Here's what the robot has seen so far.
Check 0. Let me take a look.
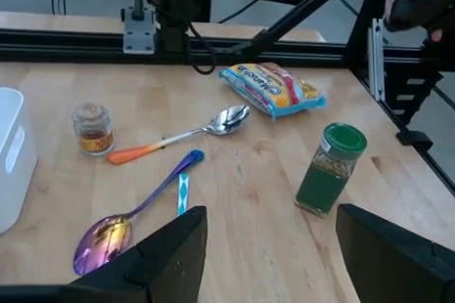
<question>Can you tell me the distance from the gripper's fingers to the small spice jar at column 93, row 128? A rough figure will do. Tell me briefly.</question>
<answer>32 cm in a straight line.</answer>
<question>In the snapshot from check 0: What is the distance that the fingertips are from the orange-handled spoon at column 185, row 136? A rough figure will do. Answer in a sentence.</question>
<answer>The orange-handled spoon at column 185, row 136 is 33 cm away.</answer>
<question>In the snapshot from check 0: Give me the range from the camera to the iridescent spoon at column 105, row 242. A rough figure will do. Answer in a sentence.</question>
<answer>The camera is 30 cm from the iridescent spoon at column 105, row 242.</answer>
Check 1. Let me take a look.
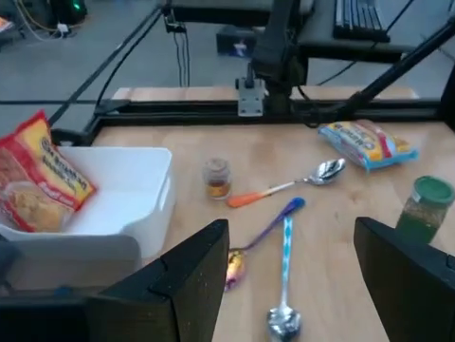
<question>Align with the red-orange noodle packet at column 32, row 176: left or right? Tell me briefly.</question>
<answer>Left, I think.</answer>
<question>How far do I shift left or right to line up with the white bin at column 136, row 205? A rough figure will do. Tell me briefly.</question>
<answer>Estimate: 20 cm left.</answer>
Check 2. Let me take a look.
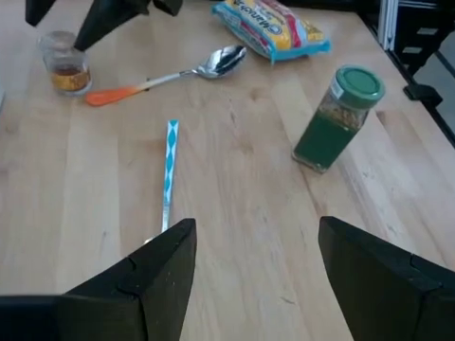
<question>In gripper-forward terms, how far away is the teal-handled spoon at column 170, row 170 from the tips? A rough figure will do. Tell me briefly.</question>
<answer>Around 18 cm to go.</answer>
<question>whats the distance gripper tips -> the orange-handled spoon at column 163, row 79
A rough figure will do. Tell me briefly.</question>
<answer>About 30 cm straight-line.</answer>
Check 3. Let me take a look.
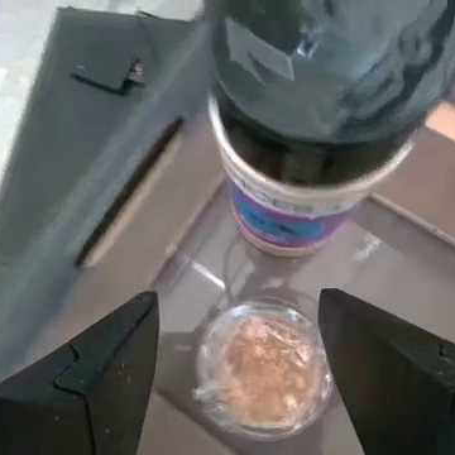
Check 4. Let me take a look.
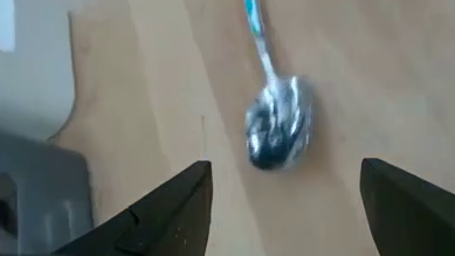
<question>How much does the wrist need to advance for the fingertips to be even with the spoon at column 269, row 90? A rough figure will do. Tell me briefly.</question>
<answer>8 cm forward.</answer>
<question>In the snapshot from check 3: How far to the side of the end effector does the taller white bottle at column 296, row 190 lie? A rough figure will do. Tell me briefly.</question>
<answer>1 cm right, roughly.</answer>
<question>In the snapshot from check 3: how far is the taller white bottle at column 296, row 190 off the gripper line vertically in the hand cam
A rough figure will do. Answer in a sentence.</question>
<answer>Jog 3 cm up.</answer>
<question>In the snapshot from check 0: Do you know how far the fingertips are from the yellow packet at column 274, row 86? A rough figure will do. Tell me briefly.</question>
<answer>About 39 cm straight-line.</answer>
